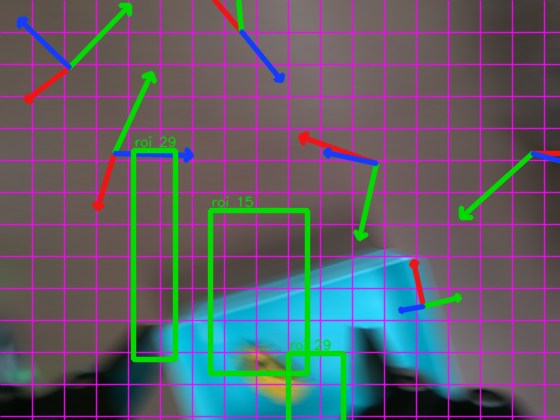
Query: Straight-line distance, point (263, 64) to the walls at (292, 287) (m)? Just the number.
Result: 0.307
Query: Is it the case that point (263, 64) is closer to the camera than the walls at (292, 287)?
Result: No
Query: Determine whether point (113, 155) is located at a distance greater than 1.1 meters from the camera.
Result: No
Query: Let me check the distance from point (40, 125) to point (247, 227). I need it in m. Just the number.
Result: 0.340
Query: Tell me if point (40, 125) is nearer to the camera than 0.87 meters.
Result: Yes
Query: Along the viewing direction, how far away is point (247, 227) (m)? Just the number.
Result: 0.495
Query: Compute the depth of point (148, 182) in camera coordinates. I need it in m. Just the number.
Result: 0.495
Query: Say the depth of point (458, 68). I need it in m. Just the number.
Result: 0.464
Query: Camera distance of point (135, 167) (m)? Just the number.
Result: 0.494
